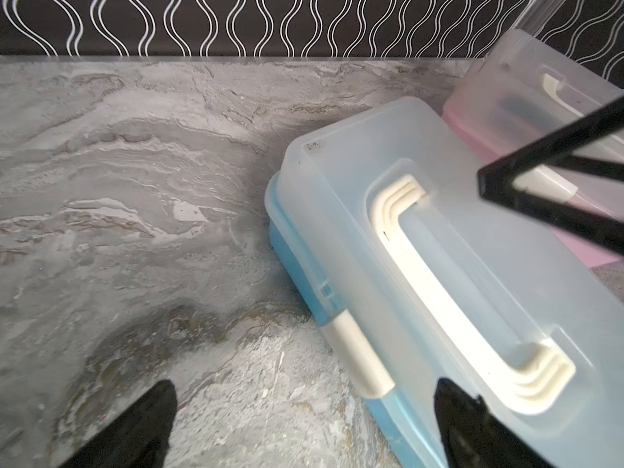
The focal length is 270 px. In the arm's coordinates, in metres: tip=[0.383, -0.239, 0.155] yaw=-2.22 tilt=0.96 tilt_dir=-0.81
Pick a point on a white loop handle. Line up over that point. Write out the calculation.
White loop handle: pixel (441, 306)
Where the gripper would land: (267, 363)
Offset right in the picture: about 0.079 m
Offset up in the picture: about 0.026 m
Picture right, in the arm's axes = (cos(yaw), sin(yaw)) = (cos(-2.22), sin(-2.22)) = (-0.605, -0.797)
Picture up, in the arm's axes = (-sin(yaw), cos(yaw)) = (0.797, -0.605)
Move = offset right * picture right + offset up * picture up = 0.079 * (-0.605, -0.797) + 0.026 * (0.797, -0.605) = (-0.027, -0.079) m
New position = tip + move = (0.383, -0.239) + (-0.027, -0.079) = (0.356, -0.318) m
Distance to move = sqrt((-0.027)^2 + (-0.079)^2) = 0.083 m
Lined up before the move (within 0.02 m)? 0.083 >= 0.02, so no
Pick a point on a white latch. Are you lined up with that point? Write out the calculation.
White latch: pixel (357, 352)
Where the gripper would land: (267, 363)
Offset right in the picture: about 0.048 m
Offset up in the picture: about 0.006 m
Picture right, in the arm's axes = (cos(yaw), sin(yaw)) = (cos(-2.22), sin(-2.22)) = (-0.605, -0.797)
Picture up, in the arm's axes = (-sin(yaw), cos(yaw)) = (0.797, -0.605)
Move = offset right * picture right + offset up * picture up = 0.048 * (-0.605, -0.797) + 0.006 * (0.797, -0.605) = (-0.024, -0.042) m
New position = tip + move = (0.383, -0.239) + (-0.024, -0.042) = (0.359, -0.281) m
Distance to move = sqrt((-0.024)^2 + (-0.042)^2) = 0.048 m
Lined up (within 0.02 m)? 0.048 >= 0.02, so no
